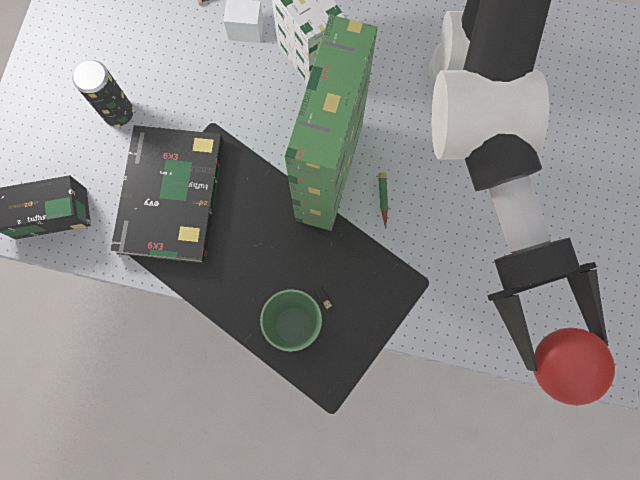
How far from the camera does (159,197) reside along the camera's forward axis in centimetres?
97.7

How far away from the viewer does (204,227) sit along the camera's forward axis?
96.6cm

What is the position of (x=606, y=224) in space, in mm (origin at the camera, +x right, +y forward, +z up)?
(458, 993, 25)

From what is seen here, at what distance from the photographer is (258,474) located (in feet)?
5.092

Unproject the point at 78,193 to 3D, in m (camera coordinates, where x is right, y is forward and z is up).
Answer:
(-0.375, 0.966, 0.072)

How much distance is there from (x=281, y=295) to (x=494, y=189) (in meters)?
0.377

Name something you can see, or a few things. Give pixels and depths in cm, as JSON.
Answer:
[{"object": "can", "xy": [103, 92], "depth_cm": 91.9}, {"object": "book", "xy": [168, 194], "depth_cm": 97.8}]

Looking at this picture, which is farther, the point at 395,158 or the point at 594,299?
the point at 395,158

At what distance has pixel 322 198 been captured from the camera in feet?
2.713

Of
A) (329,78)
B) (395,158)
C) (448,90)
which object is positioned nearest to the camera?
(448,90)

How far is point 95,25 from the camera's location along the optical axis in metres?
1.074

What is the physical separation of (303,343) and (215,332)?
0.774 m

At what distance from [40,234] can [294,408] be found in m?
0.832

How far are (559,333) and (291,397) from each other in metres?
1.084

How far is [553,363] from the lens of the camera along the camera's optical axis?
584mm

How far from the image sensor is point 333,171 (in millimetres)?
707

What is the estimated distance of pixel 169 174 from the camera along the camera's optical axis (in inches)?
38.77

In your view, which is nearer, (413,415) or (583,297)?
(583,297)
